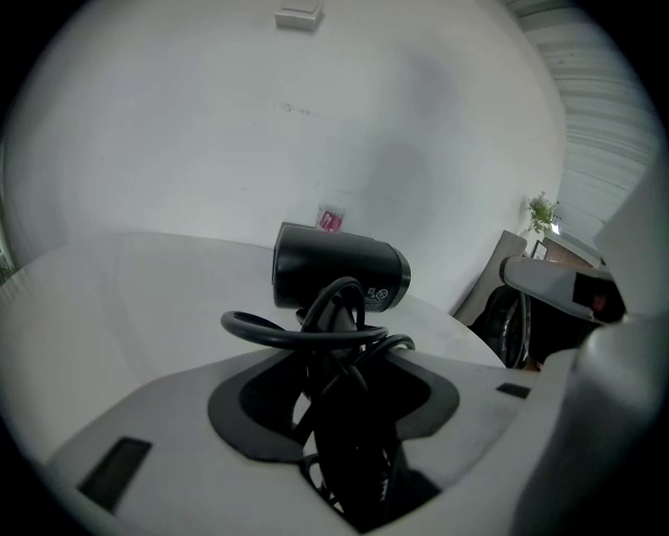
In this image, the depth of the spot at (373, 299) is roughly 132 mm.
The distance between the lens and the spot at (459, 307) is 740 mm.
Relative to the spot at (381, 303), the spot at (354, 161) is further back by 175 mm.
